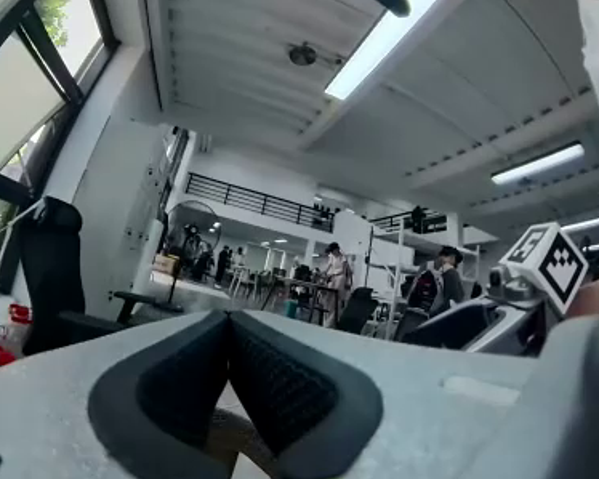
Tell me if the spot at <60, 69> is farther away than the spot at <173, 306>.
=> Nope
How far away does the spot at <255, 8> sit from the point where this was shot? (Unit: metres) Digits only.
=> 1.30
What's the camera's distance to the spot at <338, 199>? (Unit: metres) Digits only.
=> 5.38
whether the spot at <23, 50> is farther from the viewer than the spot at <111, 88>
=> Nope
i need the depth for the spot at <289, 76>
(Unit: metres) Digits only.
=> 2.03
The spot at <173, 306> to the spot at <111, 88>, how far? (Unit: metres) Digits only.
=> 2.51
